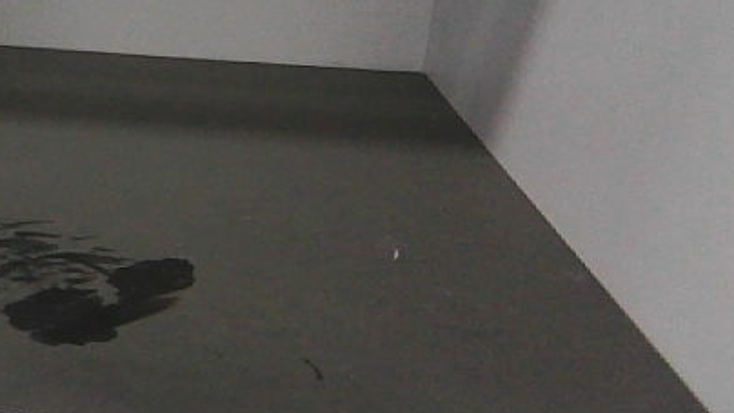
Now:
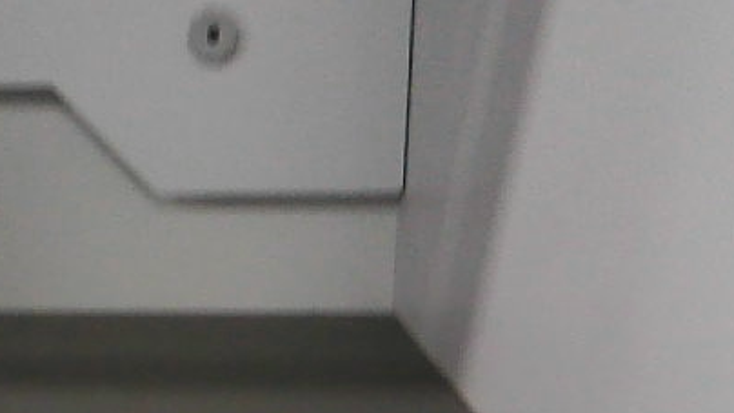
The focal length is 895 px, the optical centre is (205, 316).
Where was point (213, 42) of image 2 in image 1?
out of view
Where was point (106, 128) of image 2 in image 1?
out of view
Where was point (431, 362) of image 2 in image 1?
[462, 119]
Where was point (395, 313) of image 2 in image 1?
[427, 67]
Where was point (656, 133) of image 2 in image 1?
out of view
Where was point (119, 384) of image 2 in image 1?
[130, 120]
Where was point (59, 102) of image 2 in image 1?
out of view
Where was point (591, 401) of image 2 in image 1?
[644, 143]
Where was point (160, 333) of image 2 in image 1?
[175, 75]
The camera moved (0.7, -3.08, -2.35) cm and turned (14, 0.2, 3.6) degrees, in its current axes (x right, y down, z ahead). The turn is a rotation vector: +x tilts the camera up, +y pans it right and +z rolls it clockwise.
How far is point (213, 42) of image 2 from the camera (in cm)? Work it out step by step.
Same point in image 1: out of view, so can't triangulate
Depth by eye ≈ 92.3 cm
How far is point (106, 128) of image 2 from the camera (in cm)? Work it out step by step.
Same point in image 1: out of view, so can't triangulate
Depth by eye ≈ 95.1 cm
